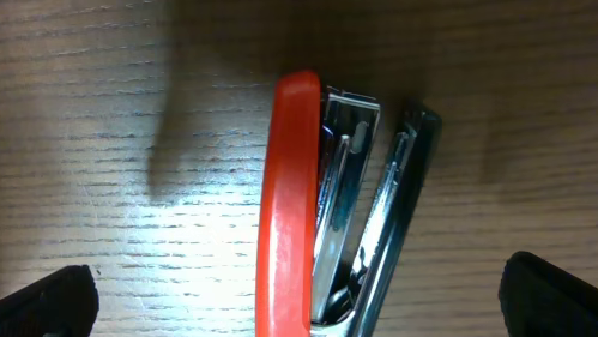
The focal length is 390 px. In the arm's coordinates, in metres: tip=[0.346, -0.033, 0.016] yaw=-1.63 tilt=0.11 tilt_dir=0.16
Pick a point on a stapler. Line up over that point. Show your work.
Stapler: pixel (321, 290)
Going straight down, the gripper lands at: (284, 287)
Error right in the image ≈ 0.011 m
Error up in the image ≈ -0.009 m
Image right, in the arm's axes = (cos(yaw), sin(yaw)) = (cos(-1.63), sin(-1.63)) = (-0.059, -0.998)
Image up, in the arm's axes = (-sin(yaw), cos(yaw)) = (0.998, -0.059)
Move = error right * image right + error up * image up = 0.011 * (-0.059, -0.998) + (-0.009) * (0.998, -0.059) = (-0.010, -0.010) m
Goal = tip + move = (0.346, -0.033) + (-0.010, -0.010) = (0.336, -0.043) m
Distance to move = sqrt((-0.010)^2 + (-0.010)^2) = 0.014 m
Lined up to begin with (within 0.02 m)? 0.014 < 0.02, so yes
